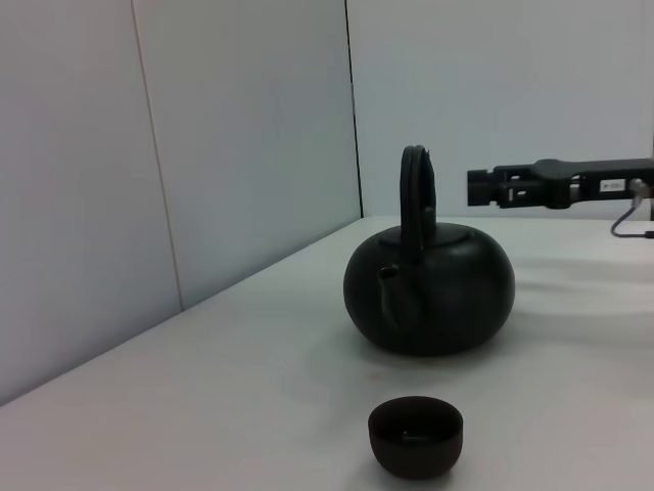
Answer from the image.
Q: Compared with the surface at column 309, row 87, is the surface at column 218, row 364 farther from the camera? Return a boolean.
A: false
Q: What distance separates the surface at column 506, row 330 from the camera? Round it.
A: approximately 0.52 m
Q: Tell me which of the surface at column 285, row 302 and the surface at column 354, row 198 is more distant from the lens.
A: the surface at column 354, row 198
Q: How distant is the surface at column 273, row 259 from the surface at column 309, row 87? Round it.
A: approximately 0.24 m
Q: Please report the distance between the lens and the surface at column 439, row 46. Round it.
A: approximately 0.85 m
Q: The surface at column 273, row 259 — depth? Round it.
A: approximately 0.79 m
